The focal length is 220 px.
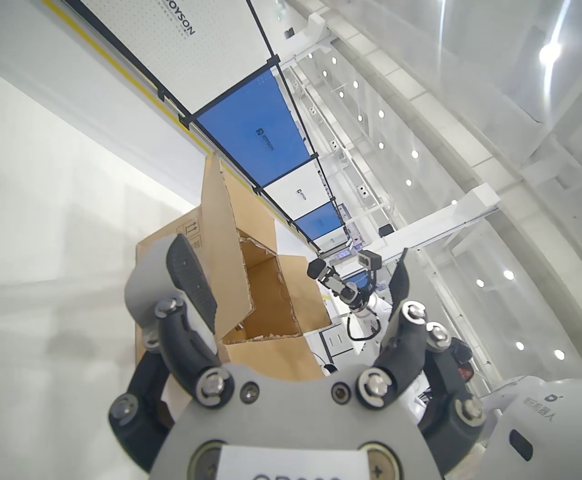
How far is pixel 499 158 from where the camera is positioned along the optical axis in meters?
3.956

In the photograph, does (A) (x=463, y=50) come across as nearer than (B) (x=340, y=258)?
Yes

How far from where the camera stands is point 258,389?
0.062m

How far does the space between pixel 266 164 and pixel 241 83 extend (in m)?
0.997

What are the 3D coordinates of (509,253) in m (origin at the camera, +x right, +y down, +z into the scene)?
(4.363, 0.278, 4.191)

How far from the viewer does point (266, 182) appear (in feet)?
10.435

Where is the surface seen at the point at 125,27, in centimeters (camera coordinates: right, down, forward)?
(-130.1, -162.0, 148.2)

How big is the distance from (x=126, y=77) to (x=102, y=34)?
0.330m

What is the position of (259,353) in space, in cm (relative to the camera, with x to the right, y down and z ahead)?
(-5.6, 17.6, 33.1)

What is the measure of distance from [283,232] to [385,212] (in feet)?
12.884

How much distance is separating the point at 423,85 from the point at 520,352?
645.7 centimetres

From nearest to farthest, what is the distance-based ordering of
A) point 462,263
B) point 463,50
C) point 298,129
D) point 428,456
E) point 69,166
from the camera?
point 428,456
point 69,166
point 298,129
point 463,50
point 462,263

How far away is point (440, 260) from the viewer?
5.874 metres

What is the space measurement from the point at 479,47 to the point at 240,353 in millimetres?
5392

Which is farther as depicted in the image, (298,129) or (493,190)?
(493,190)

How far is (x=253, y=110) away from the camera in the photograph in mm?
2303

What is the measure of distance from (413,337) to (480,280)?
6754 mm

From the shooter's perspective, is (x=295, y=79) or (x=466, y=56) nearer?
(x=466, y=56)

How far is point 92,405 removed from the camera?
0.242 metres

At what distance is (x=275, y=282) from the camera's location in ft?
1.984

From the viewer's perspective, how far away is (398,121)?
17.825 feet

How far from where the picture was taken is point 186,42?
66.38 inches

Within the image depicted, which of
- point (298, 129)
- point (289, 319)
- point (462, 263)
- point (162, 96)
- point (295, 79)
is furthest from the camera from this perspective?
point (295, 79)
